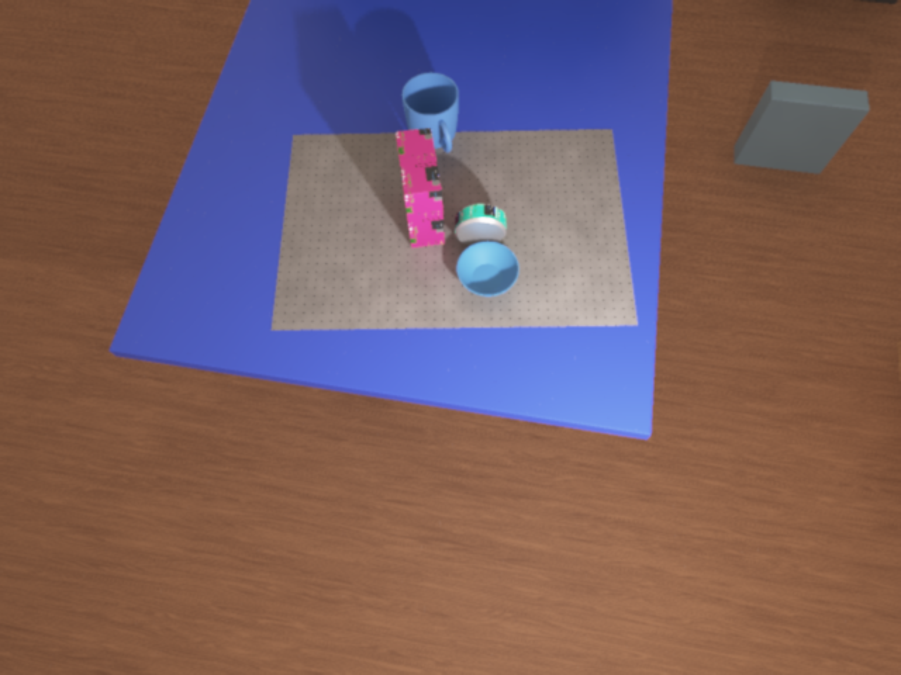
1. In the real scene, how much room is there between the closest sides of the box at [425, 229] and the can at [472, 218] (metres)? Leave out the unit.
0.02
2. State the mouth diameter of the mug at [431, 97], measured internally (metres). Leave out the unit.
0.09
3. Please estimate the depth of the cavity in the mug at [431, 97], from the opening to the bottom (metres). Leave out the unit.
0.09
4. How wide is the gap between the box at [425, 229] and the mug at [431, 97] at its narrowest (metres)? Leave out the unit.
0.05
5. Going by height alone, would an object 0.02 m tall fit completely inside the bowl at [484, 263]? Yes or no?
yes
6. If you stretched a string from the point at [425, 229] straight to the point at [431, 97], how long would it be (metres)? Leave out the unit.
0.30
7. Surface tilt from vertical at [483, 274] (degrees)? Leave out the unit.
90
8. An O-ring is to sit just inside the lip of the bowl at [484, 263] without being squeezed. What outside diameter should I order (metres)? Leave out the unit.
0.10
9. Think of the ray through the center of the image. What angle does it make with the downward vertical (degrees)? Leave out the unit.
24
